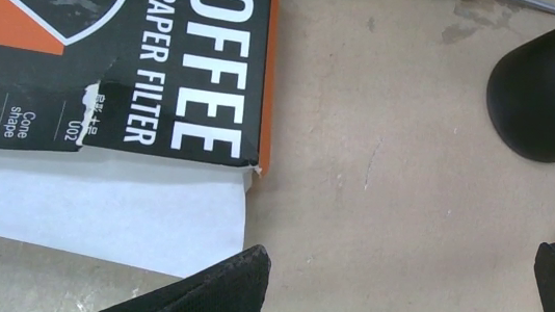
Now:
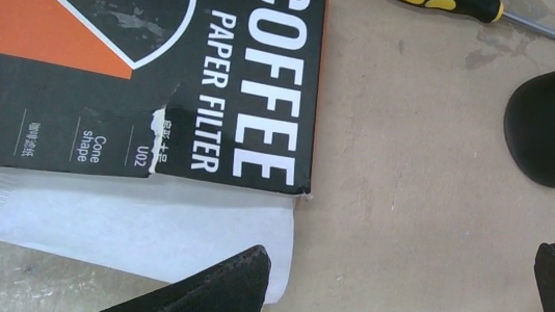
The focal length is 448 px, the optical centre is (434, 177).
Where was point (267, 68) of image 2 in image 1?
[211, 41]
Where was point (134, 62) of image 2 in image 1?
[66, 39]
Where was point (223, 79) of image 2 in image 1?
[163, 53]
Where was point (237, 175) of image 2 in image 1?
[176, 147]
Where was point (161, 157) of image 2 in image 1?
[91, 130]
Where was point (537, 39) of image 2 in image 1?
[521, 10]
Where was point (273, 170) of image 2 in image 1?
[217, 142]
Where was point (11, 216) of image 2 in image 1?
out of view
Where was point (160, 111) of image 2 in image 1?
[93, 86]
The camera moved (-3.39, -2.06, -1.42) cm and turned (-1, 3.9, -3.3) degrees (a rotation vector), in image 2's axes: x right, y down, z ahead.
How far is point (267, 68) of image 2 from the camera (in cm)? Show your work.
Match in image 1: (211, 41)
Lens distortion: small
Without the rotation = (211, 41) rotated by (1, -3.9, 3.3) degrees = (179, 13)
Shift in x = 179 - 267 = -88 px
Pixels from centre = 179 - 434 = -255 px
Depth = (focal length * move right - pixels from centre * move ahead) / shift = (448 * (-3.39) - (-255) * (-1.42)) / (-88) = (-1518.72 - 362.1) / (-88) = -1880.82 / (-88) = 21.4 cm
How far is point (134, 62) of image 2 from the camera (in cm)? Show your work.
Match in image 1: (66, 39)
Lens distortion: small
Without the rotation = (66, 39) rotated by (1, -3.9, 3.3) degrees = (19, -2)
Shift in x = 19 - 134 = -115 px
Pixels from centre = 19 - 434 = -415 px
Depth = (focal length * move right - pixels from centre * move ahead) / shift = (448 * (-3.39) - (-415) * (-1.42)) / (-115) = (-1518.72 - 589.3) / (-115) = -2108.02 / (-115) = 18.3 cm
